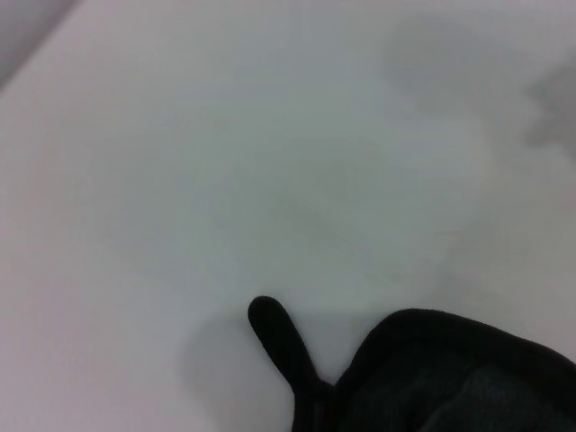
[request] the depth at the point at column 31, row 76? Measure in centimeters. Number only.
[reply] 32.3
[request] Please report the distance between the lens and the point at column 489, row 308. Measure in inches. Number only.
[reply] 9.3
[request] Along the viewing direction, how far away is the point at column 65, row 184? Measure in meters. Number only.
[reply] 0.290
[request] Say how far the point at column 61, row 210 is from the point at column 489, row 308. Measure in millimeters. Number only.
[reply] 211
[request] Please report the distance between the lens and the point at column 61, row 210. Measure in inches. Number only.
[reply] 11.2
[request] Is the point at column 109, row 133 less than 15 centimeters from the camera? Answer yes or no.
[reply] No.
